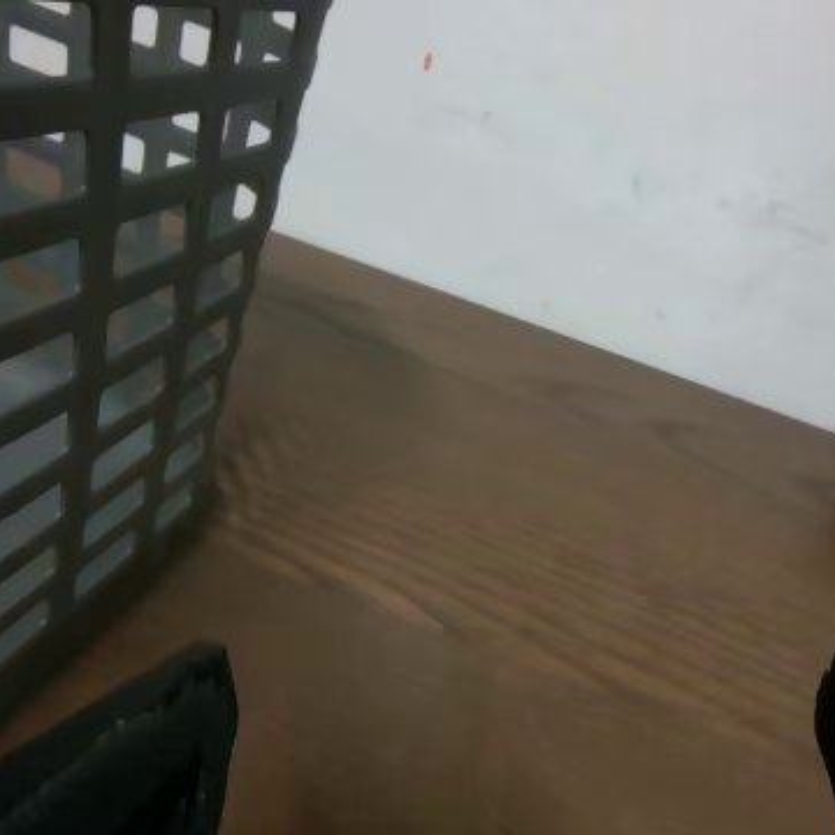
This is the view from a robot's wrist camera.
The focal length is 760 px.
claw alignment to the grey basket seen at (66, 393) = 4.2in left, then 0.0in up
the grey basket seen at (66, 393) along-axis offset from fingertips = 3.5in
